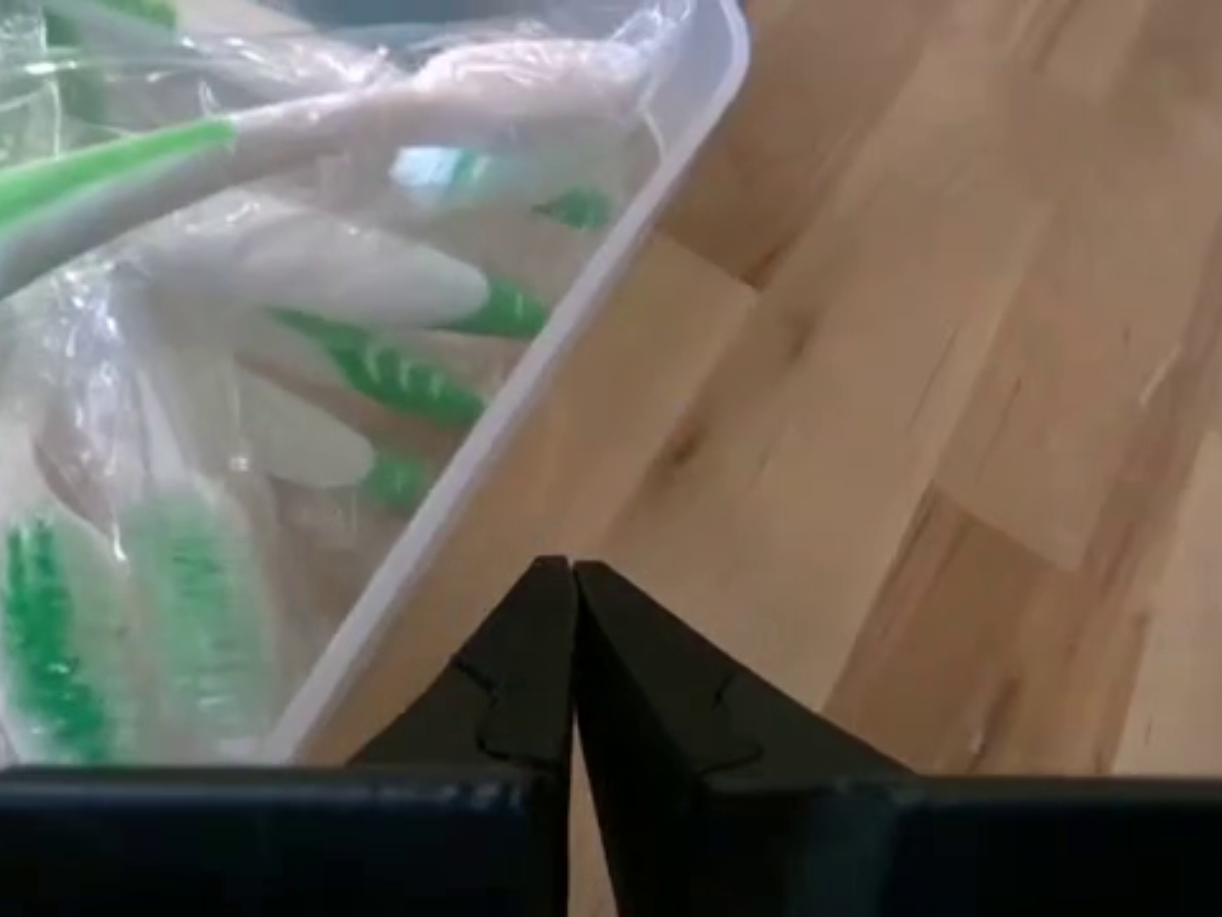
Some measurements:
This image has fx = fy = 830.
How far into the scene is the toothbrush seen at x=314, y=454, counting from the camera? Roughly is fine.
5 inches.
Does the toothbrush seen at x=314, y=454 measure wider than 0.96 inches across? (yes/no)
No.
